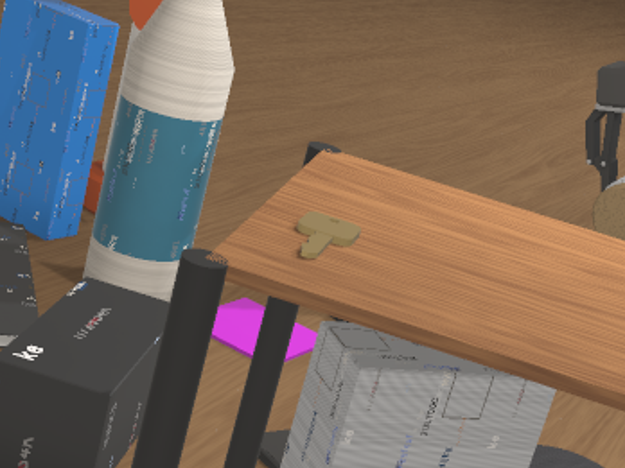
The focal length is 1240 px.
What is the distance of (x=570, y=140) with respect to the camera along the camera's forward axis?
195.9 cm

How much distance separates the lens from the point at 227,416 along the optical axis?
0.806 meters

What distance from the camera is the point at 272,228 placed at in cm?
48.3

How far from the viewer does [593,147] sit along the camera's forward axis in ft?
3.863
